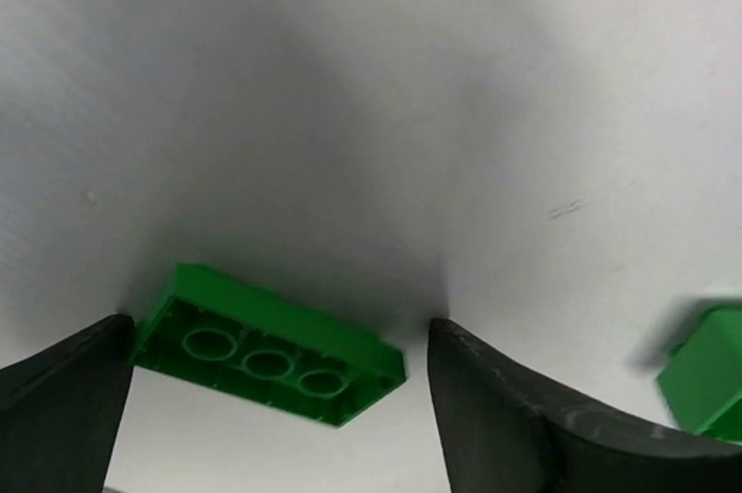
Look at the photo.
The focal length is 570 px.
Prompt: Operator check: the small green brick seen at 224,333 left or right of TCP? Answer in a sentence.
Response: That's left.

